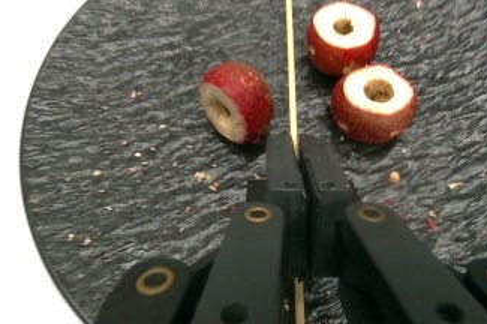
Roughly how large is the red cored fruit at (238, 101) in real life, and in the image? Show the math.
True size ~ 3.0 cm
Edge pixels: (220, 65), (258, 140)
Apparent size = sqrt((258 - 220)**2 + (140 - 65)**2) = 84 px
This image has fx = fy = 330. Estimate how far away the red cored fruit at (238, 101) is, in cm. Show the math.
Distance from the camera = focal length * true size / apparent size = 330 * 3.0 / 84 = 11.8 cm
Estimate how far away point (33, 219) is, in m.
0.10
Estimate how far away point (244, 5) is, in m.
0.16
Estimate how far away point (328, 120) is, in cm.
13.6
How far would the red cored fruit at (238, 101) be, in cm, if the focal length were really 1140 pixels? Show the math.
Distance from the camera = focal length * true size / apparent size = 1140 * 3.0 / 84 = 40.7 cm
